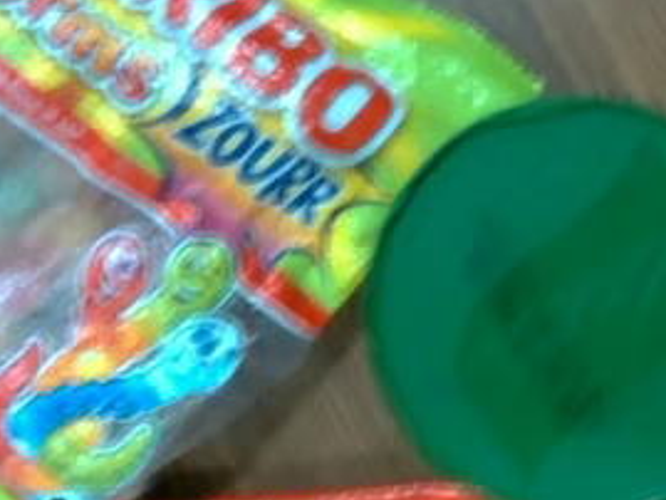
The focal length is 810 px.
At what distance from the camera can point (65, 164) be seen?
19.6cm

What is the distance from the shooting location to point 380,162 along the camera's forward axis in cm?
18.3

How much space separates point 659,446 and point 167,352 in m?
0.12

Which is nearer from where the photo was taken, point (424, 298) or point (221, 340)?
point (424, 298)

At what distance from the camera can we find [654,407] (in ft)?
0.38

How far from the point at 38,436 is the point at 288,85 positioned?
10.1 centimetres

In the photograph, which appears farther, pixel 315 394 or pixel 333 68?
pixel 315 394

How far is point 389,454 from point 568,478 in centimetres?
9.4

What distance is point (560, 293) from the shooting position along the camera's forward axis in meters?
0.12

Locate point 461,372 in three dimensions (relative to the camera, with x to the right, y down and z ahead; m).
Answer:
(0.020, 0.019, 0.122)

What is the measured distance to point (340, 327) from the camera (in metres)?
0.21

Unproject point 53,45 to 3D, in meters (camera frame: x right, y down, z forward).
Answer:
(-0.061, -0.046, 0.192)

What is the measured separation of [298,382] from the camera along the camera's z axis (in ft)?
0.70

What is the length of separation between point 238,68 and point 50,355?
8.1 centimetres

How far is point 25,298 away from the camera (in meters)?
0.20

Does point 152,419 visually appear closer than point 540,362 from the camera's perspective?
No

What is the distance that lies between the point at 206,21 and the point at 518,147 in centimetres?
9.6

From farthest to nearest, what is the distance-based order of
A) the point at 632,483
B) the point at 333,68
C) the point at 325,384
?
the point at 325,384 > the point at 333,68 > the point at 632,483

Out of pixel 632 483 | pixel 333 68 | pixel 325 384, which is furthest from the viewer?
pixel 325 384

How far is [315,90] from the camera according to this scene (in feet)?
0.60

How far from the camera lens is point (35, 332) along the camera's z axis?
0.20 m

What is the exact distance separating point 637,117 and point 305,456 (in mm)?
134

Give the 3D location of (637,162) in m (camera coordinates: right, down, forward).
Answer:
(0.046, -0.013, 0.116)
